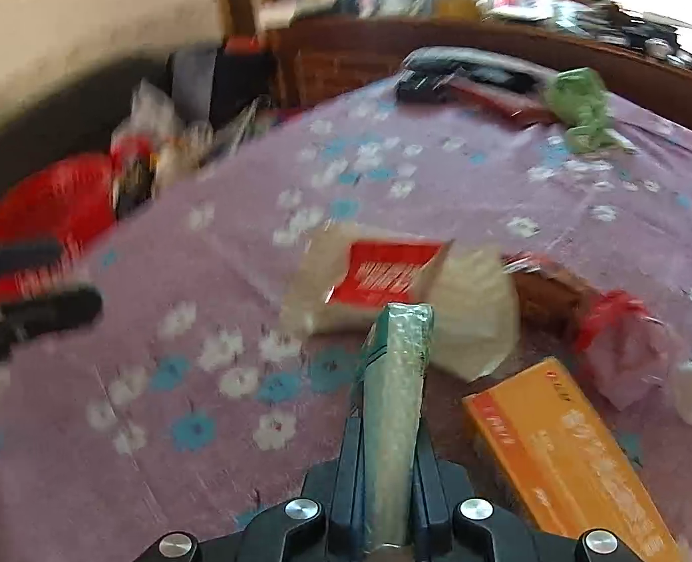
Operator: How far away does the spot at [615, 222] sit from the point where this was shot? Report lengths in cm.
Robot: About 26.4 cm
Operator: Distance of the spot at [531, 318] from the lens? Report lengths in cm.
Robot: About 18.8 cm
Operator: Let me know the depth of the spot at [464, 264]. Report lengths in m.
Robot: About 0.172 m
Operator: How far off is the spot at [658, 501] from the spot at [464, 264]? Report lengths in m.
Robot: About 0.139 m
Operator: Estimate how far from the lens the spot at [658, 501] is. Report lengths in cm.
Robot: About 11.5 cm
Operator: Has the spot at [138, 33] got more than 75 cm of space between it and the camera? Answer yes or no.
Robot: Yes
